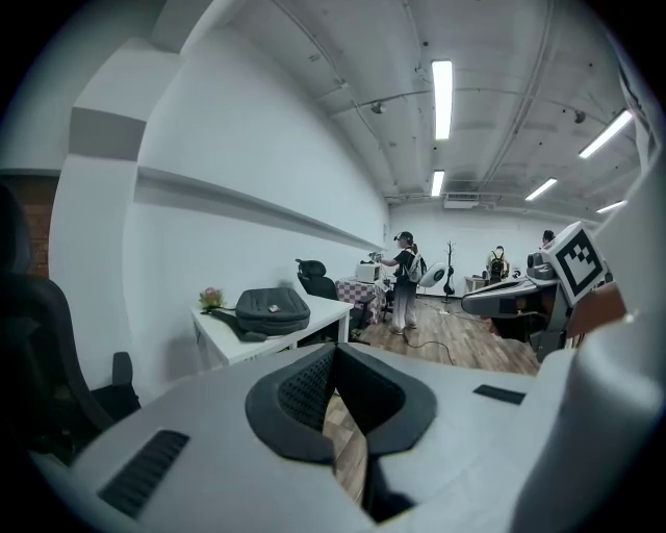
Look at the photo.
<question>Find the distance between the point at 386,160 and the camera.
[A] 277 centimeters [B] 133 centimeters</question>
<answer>A</answer>
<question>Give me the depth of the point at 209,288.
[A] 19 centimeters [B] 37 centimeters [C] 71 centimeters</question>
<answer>C</answer>
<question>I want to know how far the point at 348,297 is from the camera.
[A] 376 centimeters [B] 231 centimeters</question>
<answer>B</answer>
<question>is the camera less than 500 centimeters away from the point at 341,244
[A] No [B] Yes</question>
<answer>B</answer>
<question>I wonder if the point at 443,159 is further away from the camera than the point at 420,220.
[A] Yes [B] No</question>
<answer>B</answer>
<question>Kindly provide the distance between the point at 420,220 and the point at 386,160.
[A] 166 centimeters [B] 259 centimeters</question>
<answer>B</answer>
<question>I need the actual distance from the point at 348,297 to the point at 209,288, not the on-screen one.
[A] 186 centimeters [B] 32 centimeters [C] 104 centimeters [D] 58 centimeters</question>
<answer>A</answer>
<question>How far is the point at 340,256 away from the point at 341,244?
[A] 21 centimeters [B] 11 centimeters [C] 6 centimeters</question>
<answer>A</answer>
